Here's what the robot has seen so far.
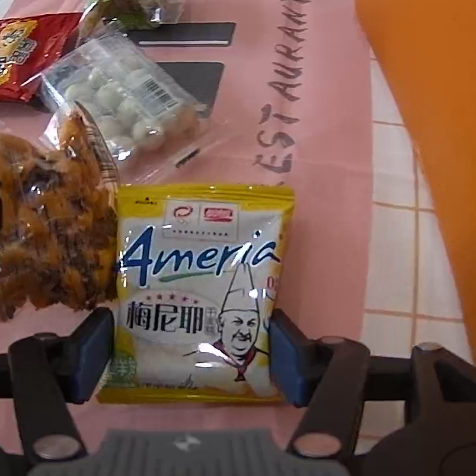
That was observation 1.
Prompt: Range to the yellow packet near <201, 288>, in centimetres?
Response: I'd say 13.9cm.

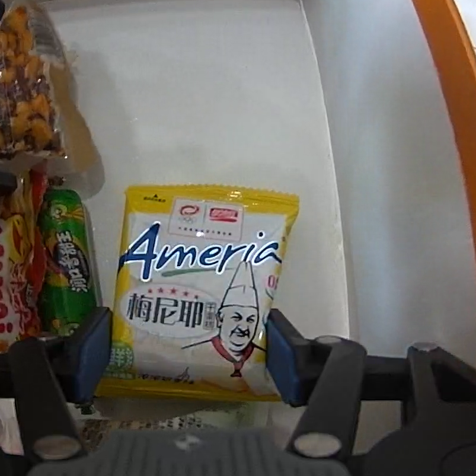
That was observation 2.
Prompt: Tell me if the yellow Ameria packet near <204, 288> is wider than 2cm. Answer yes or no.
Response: yes

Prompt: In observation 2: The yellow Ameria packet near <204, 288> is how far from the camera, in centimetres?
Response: 13.9cm from the camera.

